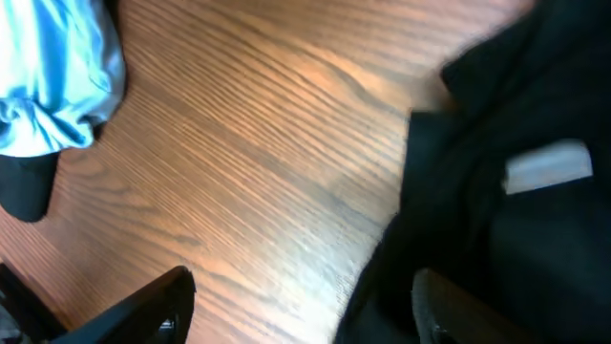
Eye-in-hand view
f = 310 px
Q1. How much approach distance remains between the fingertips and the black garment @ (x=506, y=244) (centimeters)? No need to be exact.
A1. Around 4 cm to go.

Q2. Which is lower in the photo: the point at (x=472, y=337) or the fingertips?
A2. The point at (x=472, y=337) is lower in the photo.

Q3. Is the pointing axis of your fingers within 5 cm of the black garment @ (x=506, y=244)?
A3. no

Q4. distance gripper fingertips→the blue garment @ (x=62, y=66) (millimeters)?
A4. Close to 291 mm.

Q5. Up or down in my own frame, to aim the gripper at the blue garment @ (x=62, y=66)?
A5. Move the gripper up.

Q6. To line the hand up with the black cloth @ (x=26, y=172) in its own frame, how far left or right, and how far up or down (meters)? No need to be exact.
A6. Go 0.27 m left and 0.05 m down.

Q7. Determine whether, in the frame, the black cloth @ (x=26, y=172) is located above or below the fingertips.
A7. In the frame, the black cloth @ (x=26, y=172) is above the fingertips.

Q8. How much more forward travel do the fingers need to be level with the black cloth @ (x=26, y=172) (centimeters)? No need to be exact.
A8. Roughly 20 cm.

